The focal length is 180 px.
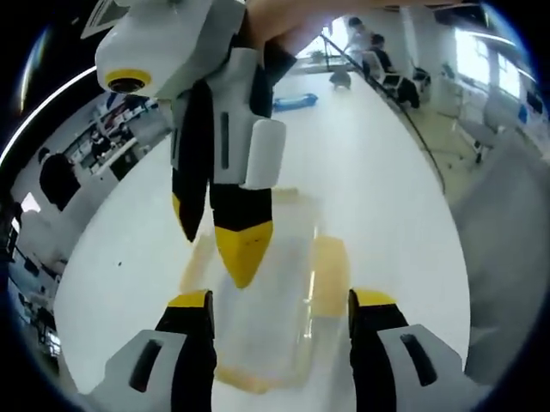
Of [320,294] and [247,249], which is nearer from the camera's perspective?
[247,249]

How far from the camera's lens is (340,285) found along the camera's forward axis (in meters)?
0.173

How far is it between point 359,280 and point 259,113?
0.594 feet

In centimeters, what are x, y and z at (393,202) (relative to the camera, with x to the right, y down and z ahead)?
(16.2, -0.4, 22.7)

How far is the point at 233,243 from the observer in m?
0.089

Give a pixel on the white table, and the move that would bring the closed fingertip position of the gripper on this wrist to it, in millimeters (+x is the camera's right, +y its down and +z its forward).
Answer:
[128, 250], offset (-331, 47, 164)

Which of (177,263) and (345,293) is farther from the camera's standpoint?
(177,263)

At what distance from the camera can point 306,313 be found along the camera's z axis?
16.1 cm

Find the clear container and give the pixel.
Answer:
(262,300)

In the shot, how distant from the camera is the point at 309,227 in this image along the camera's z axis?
0.773 ft

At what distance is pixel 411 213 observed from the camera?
0.206 metres

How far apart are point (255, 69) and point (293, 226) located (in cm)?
20.1

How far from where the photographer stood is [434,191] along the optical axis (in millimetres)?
216

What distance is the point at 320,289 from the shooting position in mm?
176

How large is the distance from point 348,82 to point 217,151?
97.3 centimetres

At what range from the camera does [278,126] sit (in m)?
0.073

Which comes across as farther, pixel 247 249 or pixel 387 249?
pixel 387 249

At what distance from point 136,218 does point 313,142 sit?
0.481 metres

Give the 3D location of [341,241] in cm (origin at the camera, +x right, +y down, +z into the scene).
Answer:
(7.4, 4.3, 20.9)
